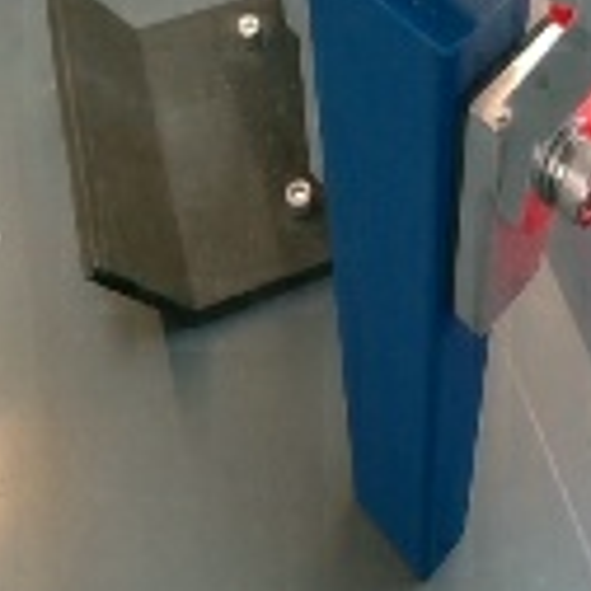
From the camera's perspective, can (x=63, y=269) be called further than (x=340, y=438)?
Yes

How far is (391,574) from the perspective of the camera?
22.1cm

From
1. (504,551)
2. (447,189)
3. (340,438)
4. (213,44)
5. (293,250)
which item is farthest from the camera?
(213,44)

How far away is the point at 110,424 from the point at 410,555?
4.21 inches

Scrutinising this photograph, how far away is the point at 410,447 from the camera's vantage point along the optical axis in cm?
18.6

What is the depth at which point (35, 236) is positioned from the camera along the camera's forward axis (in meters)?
0.29

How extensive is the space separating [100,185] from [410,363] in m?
0.14

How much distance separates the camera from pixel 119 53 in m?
0.31

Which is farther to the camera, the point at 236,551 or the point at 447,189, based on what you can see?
the point at 236,551

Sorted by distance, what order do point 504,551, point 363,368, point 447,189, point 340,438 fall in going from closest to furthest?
point 447,189 < point 363,368 < point 504,551 < point 340,438

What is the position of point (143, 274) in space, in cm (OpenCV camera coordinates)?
(-5.0, -0.5, 25.2)

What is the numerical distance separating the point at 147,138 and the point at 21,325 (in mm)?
71

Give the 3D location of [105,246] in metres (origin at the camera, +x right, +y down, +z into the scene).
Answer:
(-0.060, -0.011, 0.243)

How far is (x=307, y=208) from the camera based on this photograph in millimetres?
276

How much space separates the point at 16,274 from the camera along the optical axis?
11.29 inches

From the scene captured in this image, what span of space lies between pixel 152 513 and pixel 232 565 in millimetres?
30

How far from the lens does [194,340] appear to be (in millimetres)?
267

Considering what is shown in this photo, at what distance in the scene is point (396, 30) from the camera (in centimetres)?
11.6

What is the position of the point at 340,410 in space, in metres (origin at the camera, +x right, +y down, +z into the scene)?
(0.016, 0.030, 0.249)

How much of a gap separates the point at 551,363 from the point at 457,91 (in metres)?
0.15

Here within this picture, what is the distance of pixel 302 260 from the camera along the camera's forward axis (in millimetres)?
269

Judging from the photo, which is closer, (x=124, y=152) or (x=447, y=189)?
(x=447, y=189)

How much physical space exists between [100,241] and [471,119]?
6.13 inches
